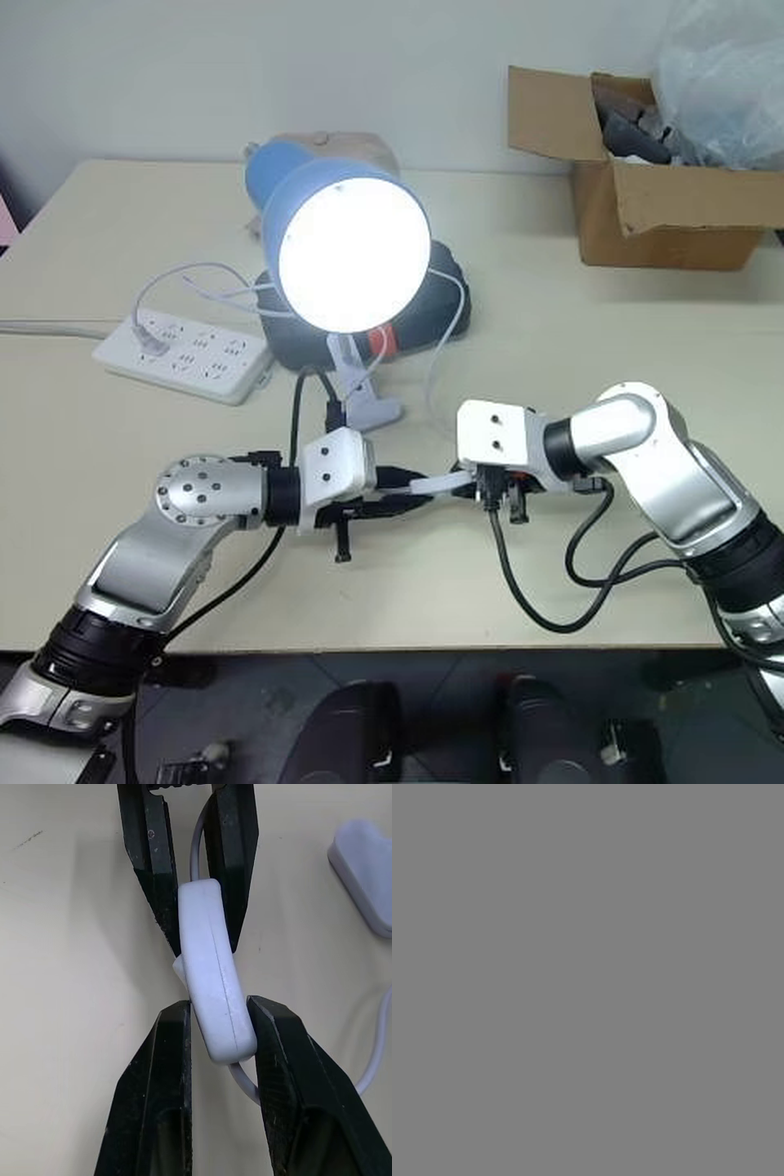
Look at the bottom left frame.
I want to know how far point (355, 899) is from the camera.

~193 mm

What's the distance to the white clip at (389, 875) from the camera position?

~188 mm

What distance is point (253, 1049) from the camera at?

~88 mm

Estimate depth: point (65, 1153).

~126 mm

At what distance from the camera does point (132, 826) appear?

~104 mm

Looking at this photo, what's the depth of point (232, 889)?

~105 mm

